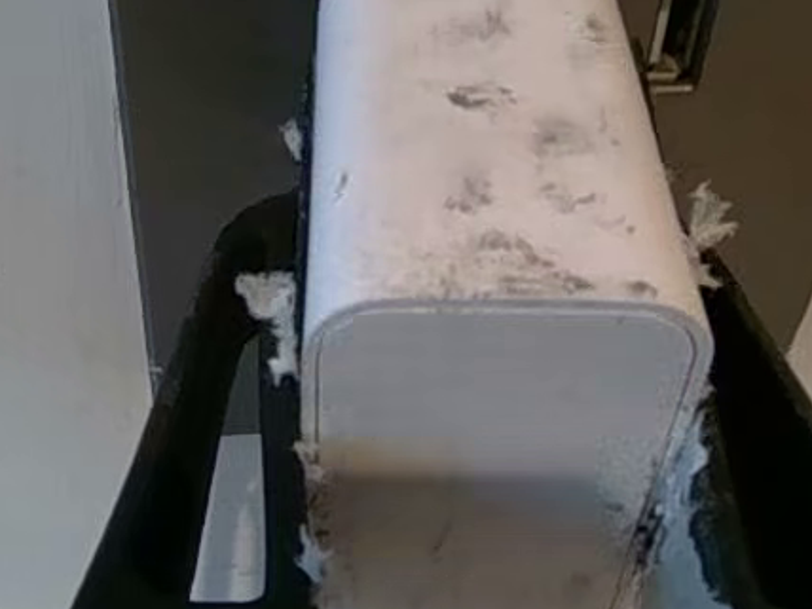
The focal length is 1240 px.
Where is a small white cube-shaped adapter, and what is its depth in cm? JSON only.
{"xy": [509, 342], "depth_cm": 8.7}
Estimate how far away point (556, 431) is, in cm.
9.3
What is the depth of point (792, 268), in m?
0.149
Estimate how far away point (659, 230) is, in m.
0.090
